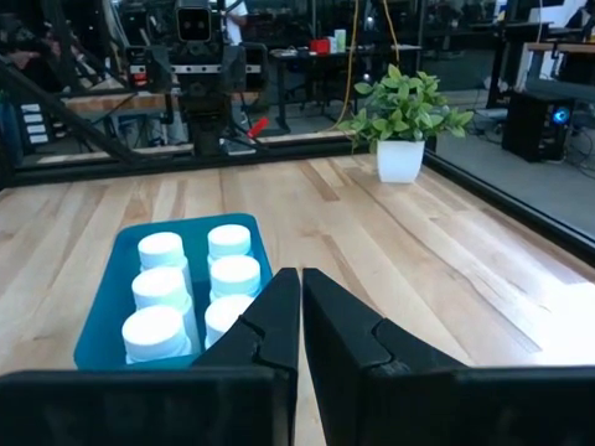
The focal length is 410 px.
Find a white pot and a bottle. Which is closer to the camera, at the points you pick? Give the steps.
White pot: pixel (399, 154), depth ≈ 57.8 cm
Bottle: pixel (154, 333), depth ≈ 22.1 cm
Depths: 22.1 < 57.8
Closer: bottle
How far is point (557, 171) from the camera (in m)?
2.898
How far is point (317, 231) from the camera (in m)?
0.487
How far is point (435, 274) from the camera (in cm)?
39.4
